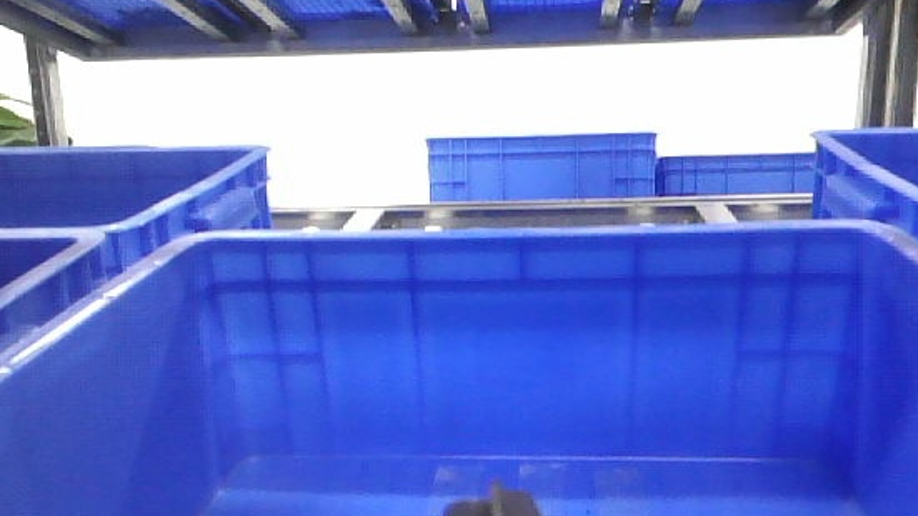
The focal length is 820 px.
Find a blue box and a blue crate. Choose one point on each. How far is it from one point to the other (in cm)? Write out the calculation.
Blue box: at (767, 173), depth ≈ 184.3 cm
Blue crate: at (585, 165), depth ≈ 154.3 cm
Difference across the image ≈ 44.7 cm
Depth difference = 184.3 − 154.3 = 30.0 cm
Distance = √(difference across the image² + depth difference²) = √(44.7² + 30.0²) = 53.8 cm
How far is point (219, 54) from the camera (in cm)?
215.7
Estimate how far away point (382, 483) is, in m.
0.54
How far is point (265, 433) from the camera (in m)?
0.57
